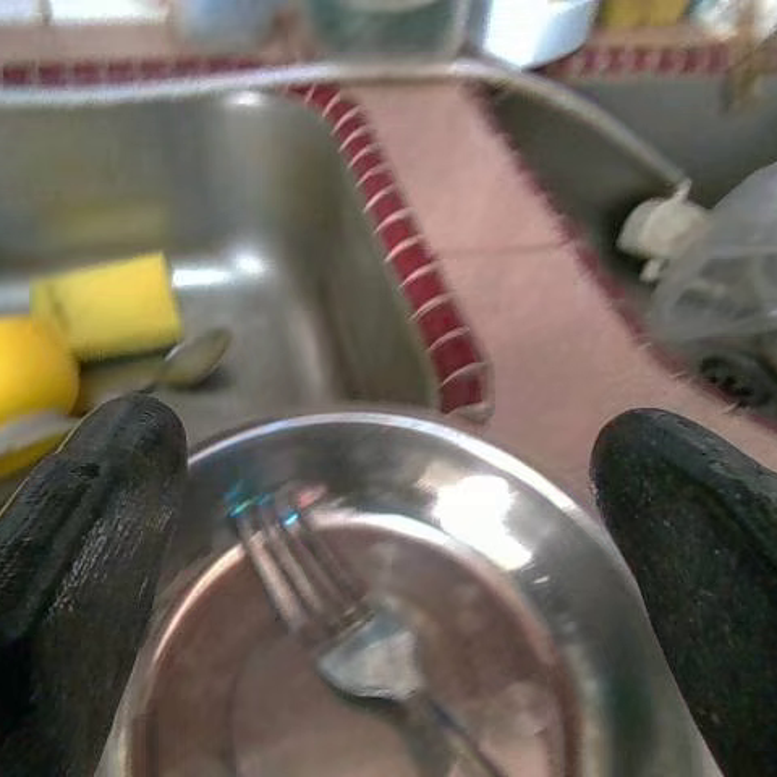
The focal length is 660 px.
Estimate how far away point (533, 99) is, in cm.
41.1
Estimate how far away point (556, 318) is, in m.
0.259
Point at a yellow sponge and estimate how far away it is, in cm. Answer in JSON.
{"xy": [115, 308], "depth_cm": 43.1}
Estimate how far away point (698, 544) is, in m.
0.076
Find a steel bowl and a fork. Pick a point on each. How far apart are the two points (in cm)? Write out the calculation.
Steel bowl: pixel (463, 518), depth ≈ 18.3 cm
Fork: pixel (363, 646), depth ≈ 17.1 cm
Offset across the image ≈ 4.2 cm
Depth offset = 18.3 - 17.1 = 1.2 cm
Straight-line distance = √(offset across the image² + depth offset²) = √(4.2² + 1.2²) = 4.4 cm
